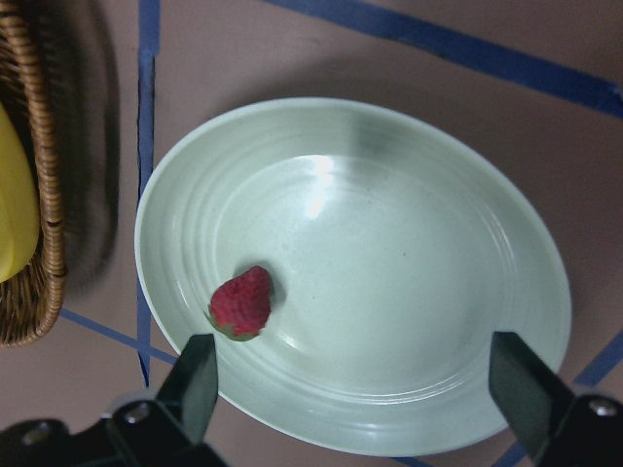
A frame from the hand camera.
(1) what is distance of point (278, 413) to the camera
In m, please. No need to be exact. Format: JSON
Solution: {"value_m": 0.27}
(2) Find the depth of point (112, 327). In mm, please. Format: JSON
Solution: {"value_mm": 311}
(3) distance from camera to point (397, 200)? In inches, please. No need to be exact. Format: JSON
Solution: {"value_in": 7}
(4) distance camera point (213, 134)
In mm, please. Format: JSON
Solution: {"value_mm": 178}
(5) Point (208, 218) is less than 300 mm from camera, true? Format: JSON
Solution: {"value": true}
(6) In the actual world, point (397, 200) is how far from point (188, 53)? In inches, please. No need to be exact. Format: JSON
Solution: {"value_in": 4}
